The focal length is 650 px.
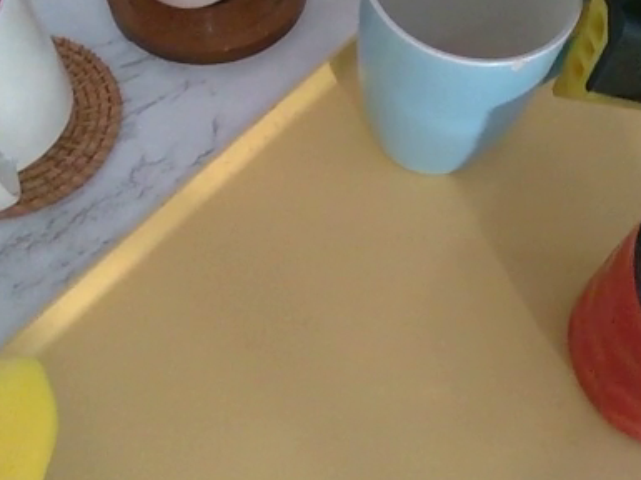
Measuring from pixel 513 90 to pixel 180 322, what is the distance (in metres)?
0.169

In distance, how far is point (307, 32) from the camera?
35.4 centimetres

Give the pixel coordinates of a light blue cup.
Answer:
(468,47)

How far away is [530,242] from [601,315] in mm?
70

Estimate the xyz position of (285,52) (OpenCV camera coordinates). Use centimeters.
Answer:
(-1.9, -10.1, 34.8)

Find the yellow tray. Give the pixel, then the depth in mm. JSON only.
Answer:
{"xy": [312, 380], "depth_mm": 278}

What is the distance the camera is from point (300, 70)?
0.344 m

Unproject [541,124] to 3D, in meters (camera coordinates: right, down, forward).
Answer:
(0.115, -0.060, 0.328)

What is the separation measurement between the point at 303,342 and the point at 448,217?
0.090 metres

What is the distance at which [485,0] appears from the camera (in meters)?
0.281

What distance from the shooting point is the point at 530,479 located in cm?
26.2

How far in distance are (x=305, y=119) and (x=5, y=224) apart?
0.147 m

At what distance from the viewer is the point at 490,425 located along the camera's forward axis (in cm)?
27.0

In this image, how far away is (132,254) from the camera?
0.969ft

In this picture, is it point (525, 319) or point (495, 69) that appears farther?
point (525, 319)

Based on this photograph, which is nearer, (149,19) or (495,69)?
(495,69)

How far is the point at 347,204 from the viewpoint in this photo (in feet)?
1.015

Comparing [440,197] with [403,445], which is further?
[440,197]

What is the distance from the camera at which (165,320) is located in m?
0.287
